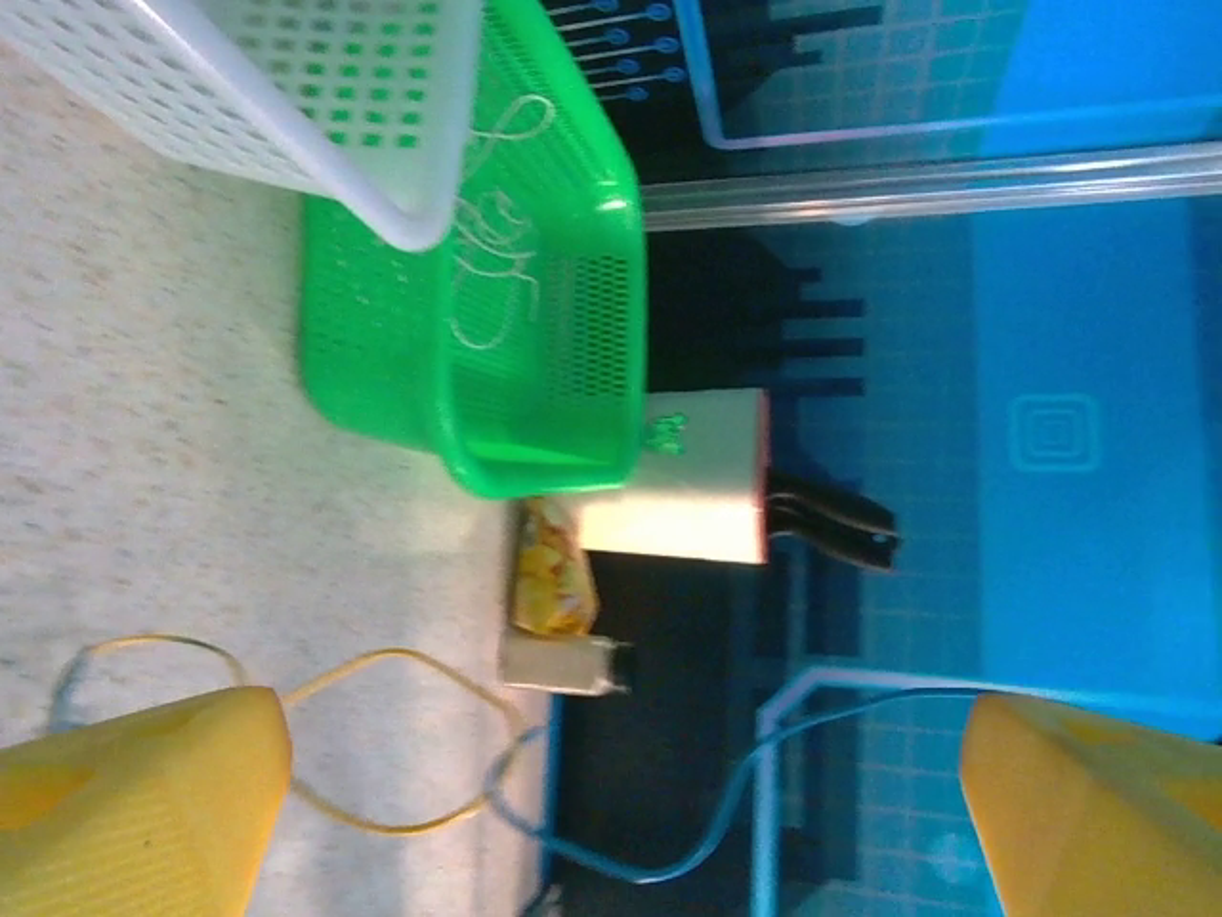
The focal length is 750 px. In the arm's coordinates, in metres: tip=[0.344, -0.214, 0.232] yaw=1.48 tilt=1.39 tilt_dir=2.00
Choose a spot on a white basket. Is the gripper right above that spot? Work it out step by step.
White basket: at (337, 100)
Where the gripper would land: left of the picture
Offset right in the picture ~ 0.162 m
Offset up in the picture ~ 0.181 m
Picture right, in the arm's axes = (cos(yaw), sin(yaw)) = (cos(1.48), sin(1.48)) = (0.091, 0.996)
Picture up, in the arm's axes = (-sin(yaw), cos(yaw)) = (-0.996, 0.091)
Move = offset right * picture right + offset up * picture up = 0.162 * (0.091, 0.996) + 0.181 * (-0.996, 0.091) = (-0.166, 0.178) m
Target = tip + move = (0.344, -0.214) + (-0.166, 0.178) = (0.178, -0.036) m
Length of the move = sqrt((-0.166)**2 + 0.178**2) = 0.243 m
Lined up (within 0.02 m)? 0.243 >= 0.02, so no
